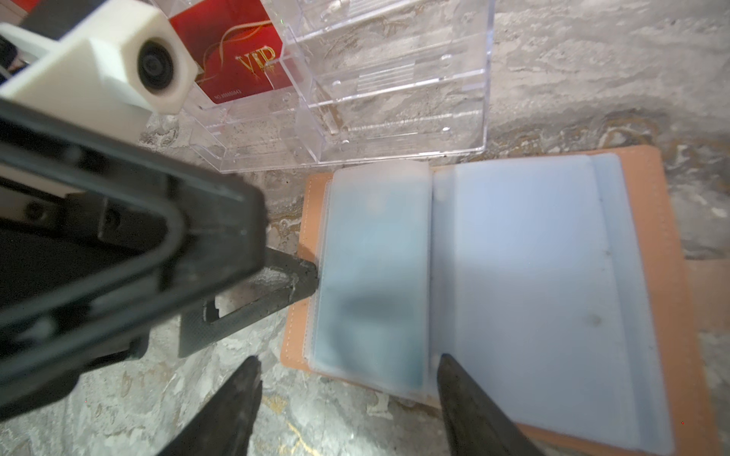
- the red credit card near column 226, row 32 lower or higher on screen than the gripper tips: higher
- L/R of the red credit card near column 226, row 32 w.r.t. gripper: left
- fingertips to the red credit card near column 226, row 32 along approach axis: 5 in
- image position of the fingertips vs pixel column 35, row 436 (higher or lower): higher
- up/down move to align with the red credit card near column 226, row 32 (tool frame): up 5 in
